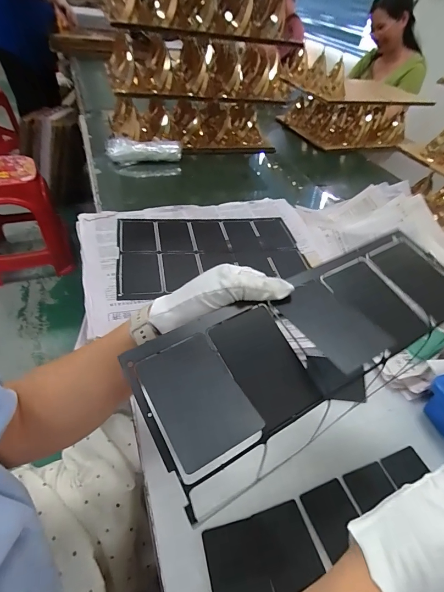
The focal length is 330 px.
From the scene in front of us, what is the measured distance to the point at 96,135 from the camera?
97.7 centimetres

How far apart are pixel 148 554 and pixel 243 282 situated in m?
0.451

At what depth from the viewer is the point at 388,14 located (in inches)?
50.25

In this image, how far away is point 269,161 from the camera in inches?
51.51

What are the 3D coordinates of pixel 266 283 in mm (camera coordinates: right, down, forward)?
(37, -10, 270)

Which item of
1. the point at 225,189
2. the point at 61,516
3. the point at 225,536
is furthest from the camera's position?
the point at 225,189

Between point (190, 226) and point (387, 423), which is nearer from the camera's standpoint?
point (387, 423)

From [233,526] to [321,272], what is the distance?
26.6 centimetres

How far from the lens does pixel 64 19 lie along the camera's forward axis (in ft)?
4.513

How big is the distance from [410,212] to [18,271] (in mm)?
1500

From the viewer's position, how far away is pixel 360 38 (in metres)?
2.030

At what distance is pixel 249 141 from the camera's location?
40.38 inches

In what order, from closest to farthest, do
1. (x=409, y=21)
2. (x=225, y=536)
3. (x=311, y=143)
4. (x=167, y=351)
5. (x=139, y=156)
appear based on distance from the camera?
(x=167, y=351) → (x=225, y=536) → (x=139, y=156) → (x=311, y=143) → (x=409, y=21)

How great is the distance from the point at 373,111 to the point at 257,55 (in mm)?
497

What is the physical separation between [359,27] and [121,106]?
1963 millimetres

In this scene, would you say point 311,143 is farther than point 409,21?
No

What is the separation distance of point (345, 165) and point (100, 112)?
832mm

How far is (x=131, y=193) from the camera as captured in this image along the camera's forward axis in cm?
93.4

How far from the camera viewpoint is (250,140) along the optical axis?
102.2 centimetres

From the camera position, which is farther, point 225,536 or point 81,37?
point 81,37

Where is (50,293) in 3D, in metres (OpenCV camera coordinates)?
(-0.744, -0.011, 1.418)

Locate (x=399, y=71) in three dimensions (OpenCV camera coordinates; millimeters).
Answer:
(788, -995, 1446)

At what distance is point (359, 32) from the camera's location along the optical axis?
2017 mm
